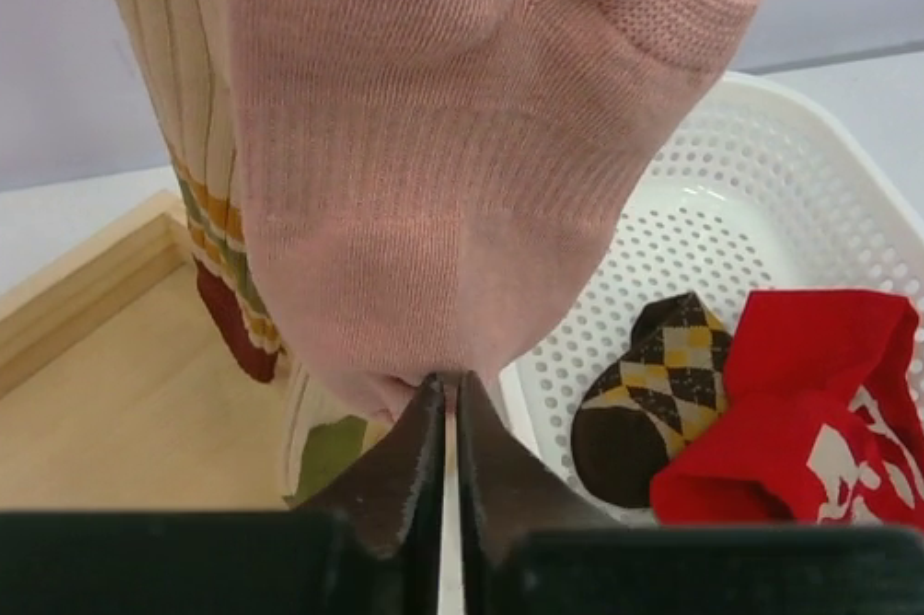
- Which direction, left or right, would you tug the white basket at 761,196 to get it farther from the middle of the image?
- Right.
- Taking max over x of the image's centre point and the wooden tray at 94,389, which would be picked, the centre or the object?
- The centre.
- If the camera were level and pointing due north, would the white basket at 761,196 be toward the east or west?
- East.
